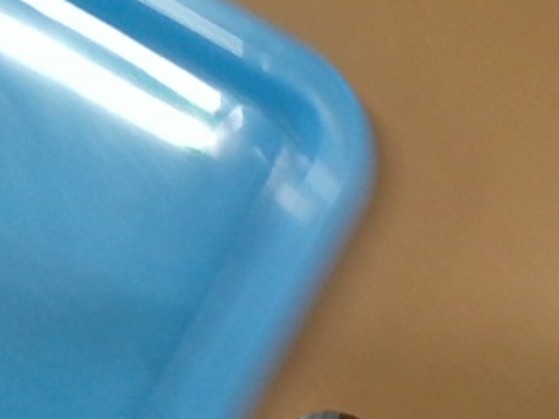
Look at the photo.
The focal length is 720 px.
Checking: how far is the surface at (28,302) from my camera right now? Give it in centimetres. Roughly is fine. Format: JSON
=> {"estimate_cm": 28}
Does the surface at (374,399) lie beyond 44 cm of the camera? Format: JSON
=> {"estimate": false}
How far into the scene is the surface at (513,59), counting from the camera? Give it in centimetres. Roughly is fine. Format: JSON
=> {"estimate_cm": 27}
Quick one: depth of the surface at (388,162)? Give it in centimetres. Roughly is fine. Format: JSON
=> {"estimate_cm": 27}
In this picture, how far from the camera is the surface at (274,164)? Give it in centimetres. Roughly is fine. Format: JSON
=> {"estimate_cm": 27}
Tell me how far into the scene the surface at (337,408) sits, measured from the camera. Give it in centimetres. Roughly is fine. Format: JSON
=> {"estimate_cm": 27}
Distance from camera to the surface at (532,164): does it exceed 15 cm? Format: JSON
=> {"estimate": true}
